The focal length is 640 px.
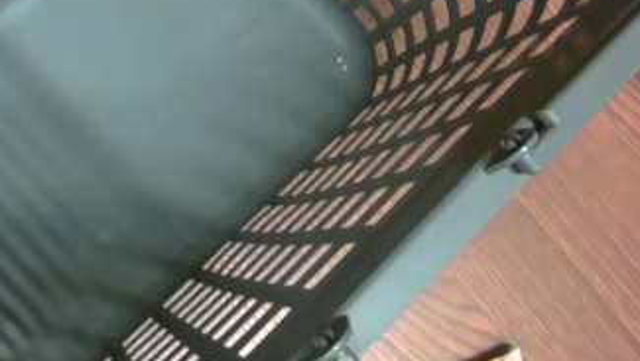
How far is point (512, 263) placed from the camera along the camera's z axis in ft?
1.850

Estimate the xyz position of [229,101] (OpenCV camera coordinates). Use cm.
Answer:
(-6.8, -5.8, 47.2)

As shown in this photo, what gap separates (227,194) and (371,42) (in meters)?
0.160

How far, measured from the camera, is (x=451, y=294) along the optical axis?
21.26 inches

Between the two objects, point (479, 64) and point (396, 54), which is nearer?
point (479, 64)

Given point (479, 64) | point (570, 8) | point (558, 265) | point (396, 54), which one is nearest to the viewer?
point (570, 8)

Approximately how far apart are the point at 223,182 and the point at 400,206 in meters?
0.236

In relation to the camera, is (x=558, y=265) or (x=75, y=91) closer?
(x=75, y=91)

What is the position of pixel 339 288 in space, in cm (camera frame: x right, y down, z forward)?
(0.6, 3.8, 22.5)

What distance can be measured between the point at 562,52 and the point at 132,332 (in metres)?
0.308

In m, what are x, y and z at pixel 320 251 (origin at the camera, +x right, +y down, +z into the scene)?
(-0.001, 0.032, 0.289)

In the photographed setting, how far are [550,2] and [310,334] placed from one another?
0.714ft

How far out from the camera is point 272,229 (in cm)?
38.4

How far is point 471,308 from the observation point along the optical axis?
1.786 ft

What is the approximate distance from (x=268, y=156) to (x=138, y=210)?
0.340ft

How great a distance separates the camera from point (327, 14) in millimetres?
504

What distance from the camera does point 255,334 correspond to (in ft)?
0.842

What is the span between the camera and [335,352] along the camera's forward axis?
205 millimetres

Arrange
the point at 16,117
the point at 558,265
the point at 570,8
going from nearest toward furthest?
1. the point at 570,8
2. the point at 16,117
3. the point at 558,265

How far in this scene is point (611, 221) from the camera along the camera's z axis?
1.980 feet

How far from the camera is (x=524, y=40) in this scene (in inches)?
12.82

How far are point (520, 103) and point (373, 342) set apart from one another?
0.107m
